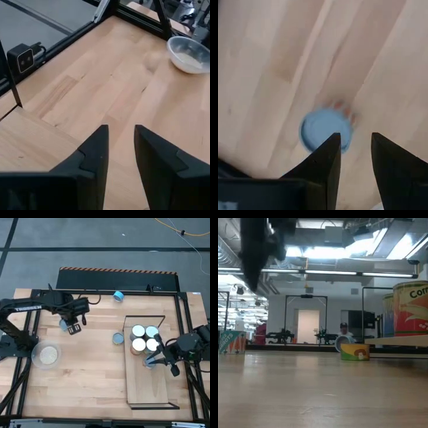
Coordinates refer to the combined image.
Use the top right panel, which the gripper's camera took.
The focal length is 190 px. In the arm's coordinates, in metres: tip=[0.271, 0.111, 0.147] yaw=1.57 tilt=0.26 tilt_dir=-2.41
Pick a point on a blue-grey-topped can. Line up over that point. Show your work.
Blue-grey-topped can: pixel (326, 129)
Where the gripper would land: (365, 103)
Offset right in the image ~ -0.044 m
Offset up in the image ~ -0.024 m
Image right, in the arm's axes = (cos(yaw), sin(yaw)) = (cos(1.57), sin(1.57)) = (0.001, 1.000)
Image up, in the arm's axes = (-sin(yaw), cos(yaw)) = (-1.000, 0.001)
Move = offset right * image right + offset up * image up = -0.044 * (0.001, 1.000) + (-0.024) * (-1.000, 0.001) = (0.024, -0.044) m
New position = tip + move = (0.271, 0.111) + (0.024, -0.044) = (0.295, 0.067) m
Distance to move = sqrt(0.024**2 + (-0.044)**2) = 0.050 m
Lined up before the move (within 0.02 m)? 0.050 >= 0.02, so no
